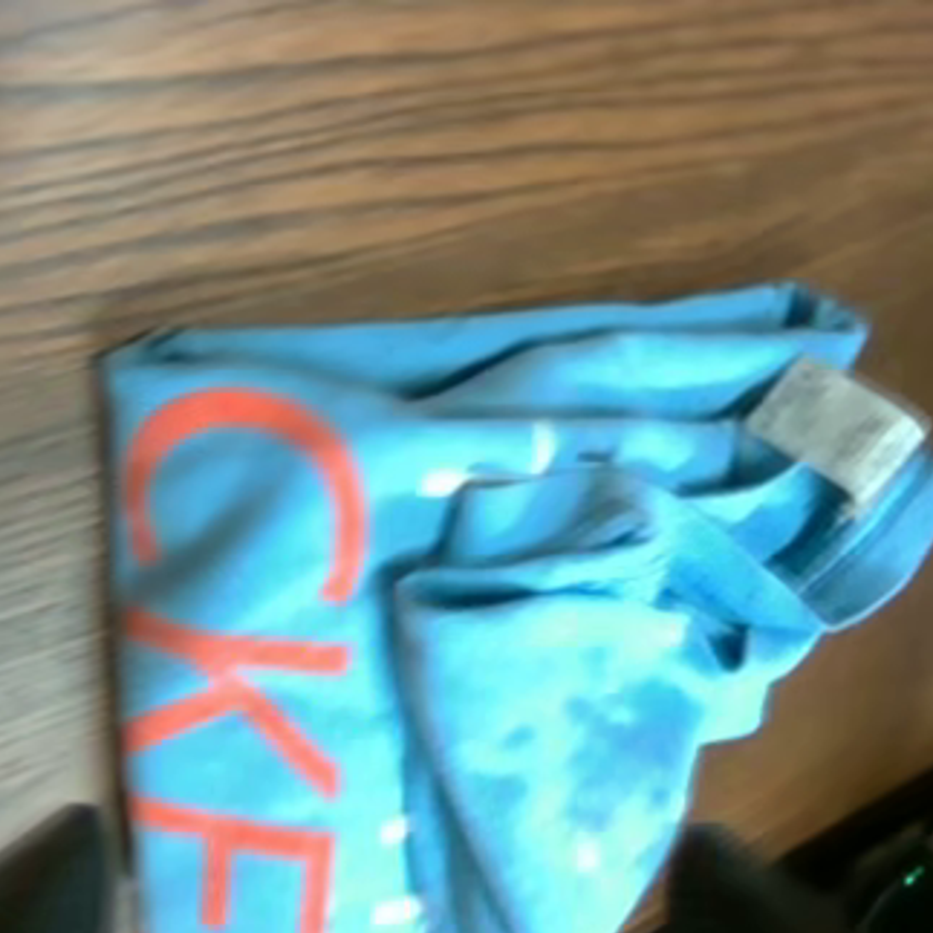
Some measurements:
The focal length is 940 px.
**Checking alignment with the cloth at x=486, y=576: does the arm go left or right?
a. right b. left**
a

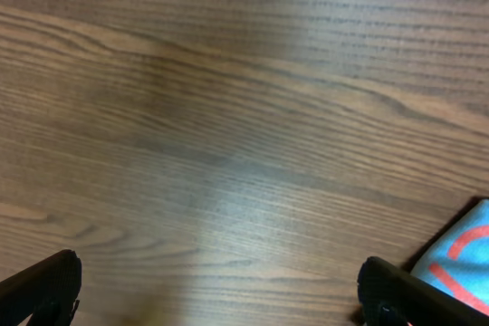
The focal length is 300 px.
**Checking alignment with the cloth at x=463, y=266: does the arm go left or right?
a. left b. right**
b

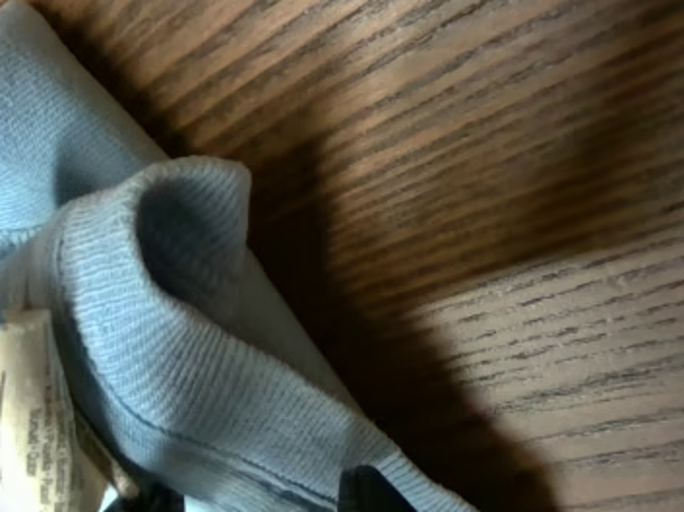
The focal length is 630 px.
**Checking alignment with the cloth at x=93, y=229: does the arm go left or right?
a. left b. right**
a

